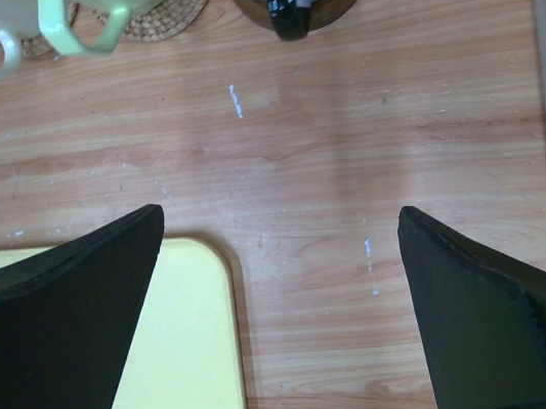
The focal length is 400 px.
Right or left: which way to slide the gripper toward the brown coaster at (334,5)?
Going by the photo, right.

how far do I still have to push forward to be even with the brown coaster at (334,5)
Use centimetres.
The brown coaster at (334,5) is 17.6 cm ahead.

